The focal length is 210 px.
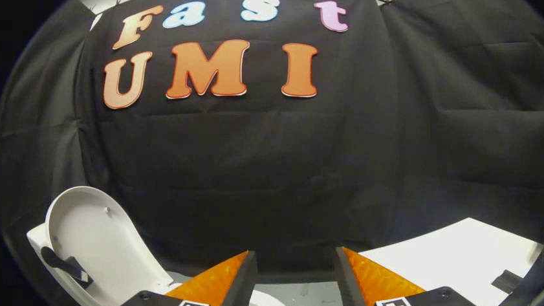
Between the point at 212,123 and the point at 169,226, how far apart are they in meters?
0.693

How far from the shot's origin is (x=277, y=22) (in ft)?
3.112

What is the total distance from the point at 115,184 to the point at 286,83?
1.141 m

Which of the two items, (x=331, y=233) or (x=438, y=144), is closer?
(x=438, y=144)

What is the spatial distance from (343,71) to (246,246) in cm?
120.8

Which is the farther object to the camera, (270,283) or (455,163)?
(270,283)

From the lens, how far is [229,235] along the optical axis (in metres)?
1.044

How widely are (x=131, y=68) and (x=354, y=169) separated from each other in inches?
55.18

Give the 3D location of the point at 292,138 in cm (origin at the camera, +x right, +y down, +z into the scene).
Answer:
(9.6, -8.0, 102.3)

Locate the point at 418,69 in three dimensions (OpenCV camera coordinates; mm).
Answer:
(797, -569, 899)

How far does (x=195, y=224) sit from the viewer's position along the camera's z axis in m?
1.030

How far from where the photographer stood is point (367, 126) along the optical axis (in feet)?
3.407

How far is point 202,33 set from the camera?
3.013 ft

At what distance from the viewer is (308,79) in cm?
100.1

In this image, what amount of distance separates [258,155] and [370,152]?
59.1cm

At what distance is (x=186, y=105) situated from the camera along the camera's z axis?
96.1 cm

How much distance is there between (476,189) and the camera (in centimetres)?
65.6

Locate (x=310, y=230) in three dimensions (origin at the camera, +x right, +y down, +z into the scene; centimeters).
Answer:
(20.5, 48.4, 106.7)

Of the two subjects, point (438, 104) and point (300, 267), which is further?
point (300, 267)

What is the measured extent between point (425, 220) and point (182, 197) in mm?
1354

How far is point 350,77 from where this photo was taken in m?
1.016
